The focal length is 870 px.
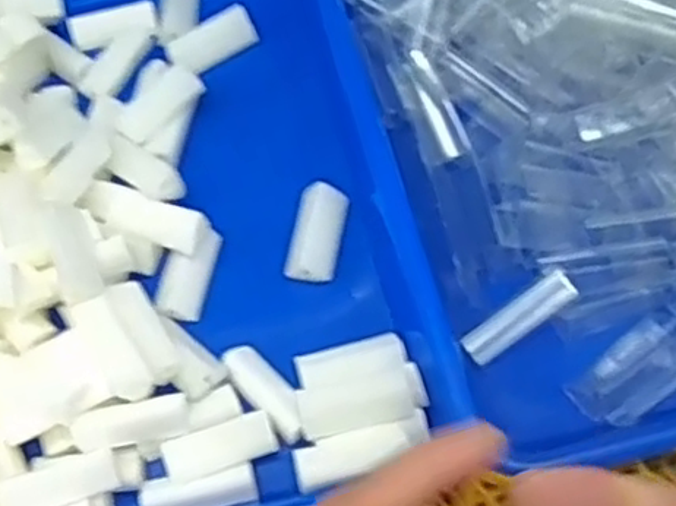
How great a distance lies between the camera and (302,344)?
1.272 feet

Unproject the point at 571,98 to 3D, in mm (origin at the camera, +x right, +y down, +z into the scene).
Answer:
(106, -70, 406)

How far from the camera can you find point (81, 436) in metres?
0.34

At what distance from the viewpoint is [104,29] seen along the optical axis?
0.47 m

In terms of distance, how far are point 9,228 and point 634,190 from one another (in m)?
0.28

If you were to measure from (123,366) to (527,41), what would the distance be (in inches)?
9.18

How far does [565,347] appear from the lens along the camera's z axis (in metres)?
0.39

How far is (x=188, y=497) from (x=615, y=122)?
0.814 feet

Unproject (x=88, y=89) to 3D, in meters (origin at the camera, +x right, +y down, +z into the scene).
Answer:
(-0.128, -0.084, 0.447)

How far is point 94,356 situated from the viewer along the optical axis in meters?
0.35

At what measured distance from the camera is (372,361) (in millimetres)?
374

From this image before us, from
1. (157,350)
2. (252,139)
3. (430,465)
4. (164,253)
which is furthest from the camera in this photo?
(252,139)

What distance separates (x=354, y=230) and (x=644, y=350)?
139 millimetres

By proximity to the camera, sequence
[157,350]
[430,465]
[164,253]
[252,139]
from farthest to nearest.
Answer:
[252,139] → [164,253] → [157,350] → [430,465]

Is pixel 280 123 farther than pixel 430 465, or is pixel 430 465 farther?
pixel 280 123

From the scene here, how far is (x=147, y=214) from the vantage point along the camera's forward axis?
0.40 meters

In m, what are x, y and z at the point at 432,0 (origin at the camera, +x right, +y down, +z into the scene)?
(0.045, -0.122, 0.429)

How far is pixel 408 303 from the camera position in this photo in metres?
0.38

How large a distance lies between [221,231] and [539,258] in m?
0.15

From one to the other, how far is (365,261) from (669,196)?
13.8cm

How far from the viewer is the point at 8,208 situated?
1.208 ft

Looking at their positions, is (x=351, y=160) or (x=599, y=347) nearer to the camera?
(x=599, y=347)
